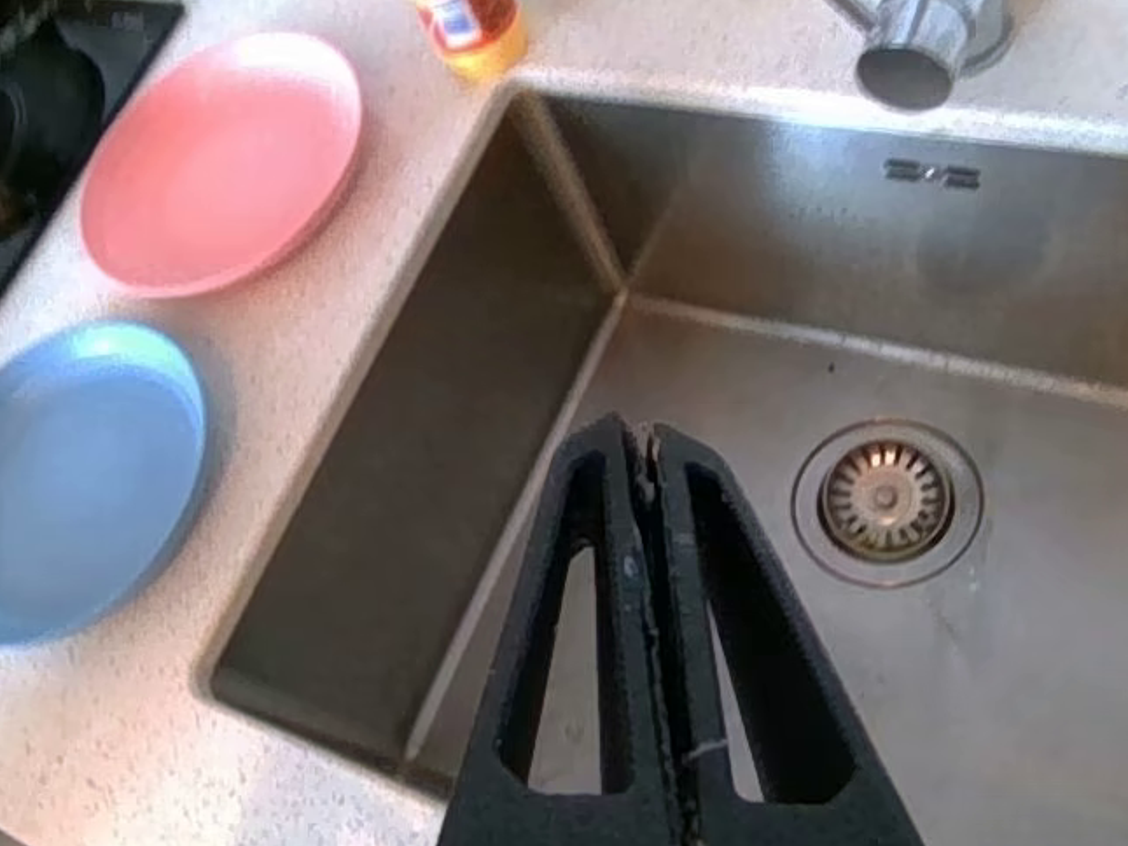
<question>Suppose the image is cut down the middle and the two halves trade places. Would the round drain then sit in the right-hand half?</question>
<answer>No</answer>
<question>If we cropped this photo down to only its right half, would the round drain still be in it?</question>
<answer>Yes</answer>
